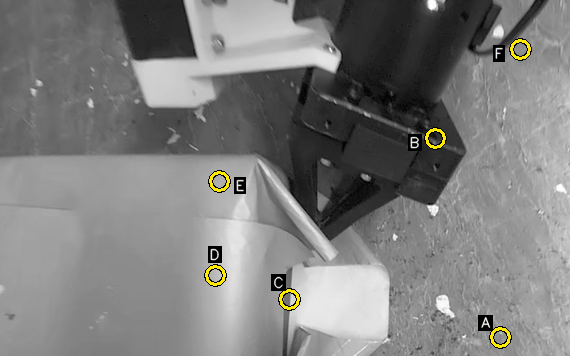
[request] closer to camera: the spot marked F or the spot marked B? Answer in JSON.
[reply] {"value": "spot marked B"}
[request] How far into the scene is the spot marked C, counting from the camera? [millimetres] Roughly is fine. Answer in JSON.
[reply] {"value_mm": 223}
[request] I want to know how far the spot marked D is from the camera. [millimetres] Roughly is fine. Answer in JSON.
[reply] {"value_mm": 173}
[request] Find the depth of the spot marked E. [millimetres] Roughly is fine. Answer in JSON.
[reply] {"value_mm": 185}
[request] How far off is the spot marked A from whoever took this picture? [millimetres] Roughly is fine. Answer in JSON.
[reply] {"value_mm": 199}
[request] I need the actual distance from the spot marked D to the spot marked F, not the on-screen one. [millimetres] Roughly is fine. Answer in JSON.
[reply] {"value_mm": 215}
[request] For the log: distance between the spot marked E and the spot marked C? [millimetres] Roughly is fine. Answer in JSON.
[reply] {"value_mm": 80}
